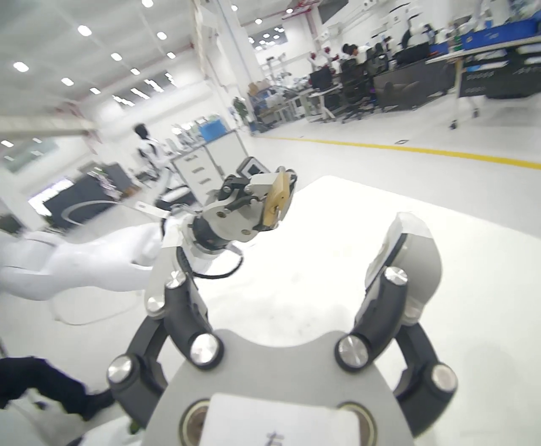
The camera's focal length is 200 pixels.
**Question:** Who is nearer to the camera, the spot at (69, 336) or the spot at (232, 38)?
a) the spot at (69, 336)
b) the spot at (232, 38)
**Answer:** a

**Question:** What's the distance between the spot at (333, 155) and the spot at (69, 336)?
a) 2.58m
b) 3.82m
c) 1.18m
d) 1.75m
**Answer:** b

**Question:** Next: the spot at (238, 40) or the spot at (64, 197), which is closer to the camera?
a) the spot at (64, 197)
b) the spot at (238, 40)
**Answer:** a

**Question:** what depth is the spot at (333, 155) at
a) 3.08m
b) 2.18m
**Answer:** a

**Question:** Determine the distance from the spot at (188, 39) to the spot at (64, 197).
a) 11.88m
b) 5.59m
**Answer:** b

